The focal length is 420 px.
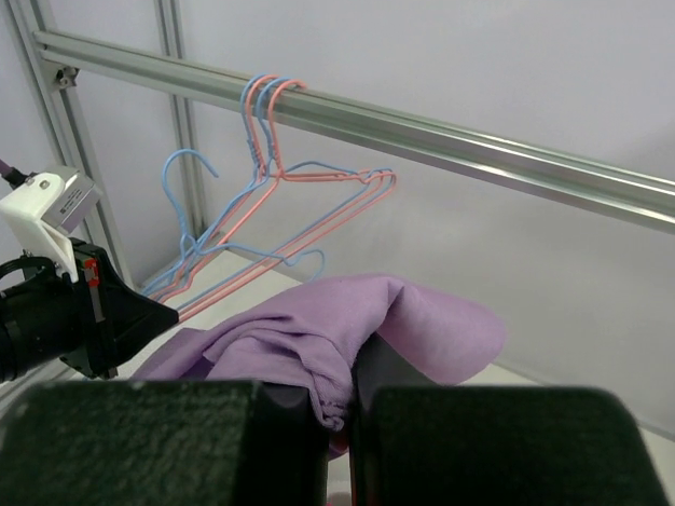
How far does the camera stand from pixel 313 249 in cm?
89.7

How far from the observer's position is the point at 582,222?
604mm

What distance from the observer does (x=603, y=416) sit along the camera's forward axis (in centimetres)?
3.3

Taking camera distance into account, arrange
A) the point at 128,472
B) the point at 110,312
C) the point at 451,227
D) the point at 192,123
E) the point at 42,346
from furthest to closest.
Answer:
the point at 192,123, the point at 451,227, the point at 110,312, the point at 42,346, the point at 128,472

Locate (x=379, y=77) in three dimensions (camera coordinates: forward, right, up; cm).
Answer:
(64.1, 6.3, 26.6)

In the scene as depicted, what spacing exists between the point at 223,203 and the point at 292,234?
0.190 m

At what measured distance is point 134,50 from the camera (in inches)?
19.13

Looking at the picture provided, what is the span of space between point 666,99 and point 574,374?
0.475m

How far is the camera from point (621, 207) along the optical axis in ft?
0.993

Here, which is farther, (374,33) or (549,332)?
(549,332)

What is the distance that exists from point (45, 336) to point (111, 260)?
49.1 centimetres

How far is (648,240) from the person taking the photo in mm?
574

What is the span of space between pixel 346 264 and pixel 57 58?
56.9 cm

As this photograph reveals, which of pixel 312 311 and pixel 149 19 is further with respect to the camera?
pixel 149 19

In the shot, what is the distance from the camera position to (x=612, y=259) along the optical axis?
0.611 metres

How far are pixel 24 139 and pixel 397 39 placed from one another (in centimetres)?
55.4

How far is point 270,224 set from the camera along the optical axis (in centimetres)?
92.9

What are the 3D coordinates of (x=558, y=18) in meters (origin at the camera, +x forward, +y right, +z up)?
(0.497, 0.263, 0.279)

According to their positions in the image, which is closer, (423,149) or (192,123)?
(423,149)

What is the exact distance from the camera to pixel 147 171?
0.860 metres

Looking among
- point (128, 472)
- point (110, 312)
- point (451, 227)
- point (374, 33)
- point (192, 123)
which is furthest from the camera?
point (192, 123)

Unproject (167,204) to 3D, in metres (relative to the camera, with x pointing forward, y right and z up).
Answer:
(0.936, -0.373, 0.106)

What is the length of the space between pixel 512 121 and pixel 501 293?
0.981 feet
